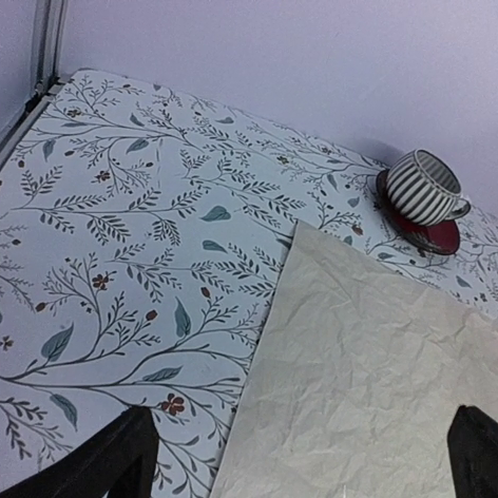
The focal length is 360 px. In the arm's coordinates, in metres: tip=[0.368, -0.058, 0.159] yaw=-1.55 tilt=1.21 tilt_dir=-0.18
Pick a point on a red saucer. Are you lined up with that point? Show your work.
Red saucer: pixel (439, 237)
Spot straight below the gripper: (193, 467)
Offset right in the picture ~ 0.286 m
Offset up in the picture ~ 0.307 m
Picture right, in the arm's axes = (cos(yaw), sin(yaw)) = (cos(-1.55), sin(-1.55)) = (0.021, -1.000)
Picture up, in the arm's axes = (-sin(yaw), cos(yaw)) = (1.000, 0.021)
Move = offset right * picture right + offset up * picture up = 0.286 * (0.021, -1.000) + 0.307 * (1.000, 0.021) = (0.313, -0.280) m
Goal = tip + move = (0.368, -0.058) + (0.313, -0.280) = (0.681, -0.338) m
Length of the move = sqrt(0.313**2 + (-0.280)**2) = 0.420 m
Lined up (within 0.02 m)? 0.420 >= 0.02, so no
